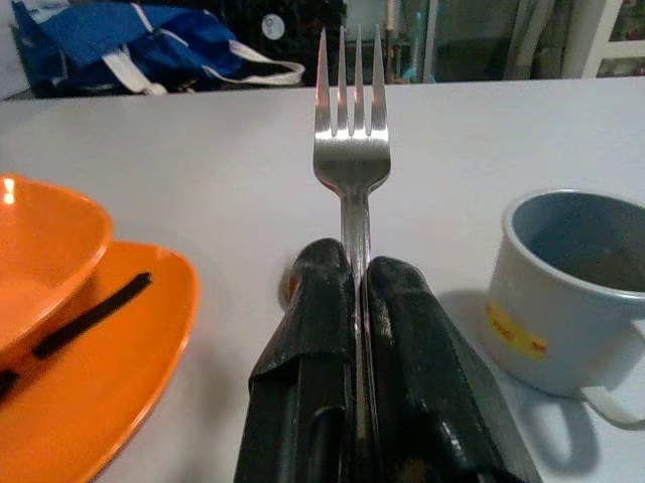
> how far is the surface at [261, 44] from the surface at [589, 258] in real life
Estimated: 87.1 centimetres.
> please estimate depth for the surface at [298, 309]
7.3 centimetres or so.
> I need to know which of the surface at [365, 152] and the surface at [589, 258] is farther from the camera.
It would be the surface at [589, 258].
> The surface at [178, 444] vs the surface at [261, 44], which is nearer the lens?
That's the surface at [178, 444].
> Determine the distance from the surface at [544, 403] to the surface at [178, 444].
Close to 18.8 centimetres.
